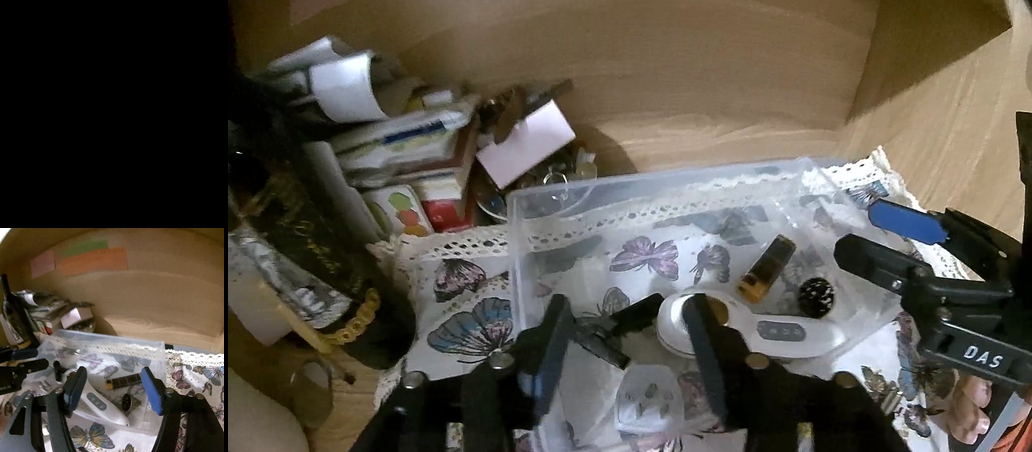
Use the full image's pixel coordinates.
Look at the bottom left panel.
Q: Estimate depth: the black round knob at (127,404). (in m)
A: Roughly 0.169 m.
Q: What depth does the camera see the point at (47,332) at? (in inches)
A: Around 11.8 in.
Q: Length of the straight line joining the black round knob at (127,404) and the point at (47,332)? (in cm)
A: It comes to 29.6 cm.
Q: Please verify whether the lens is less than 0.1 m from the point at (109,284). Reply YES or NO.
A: NO
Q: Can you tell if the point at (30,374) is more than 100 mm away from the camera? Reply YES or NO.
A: YES
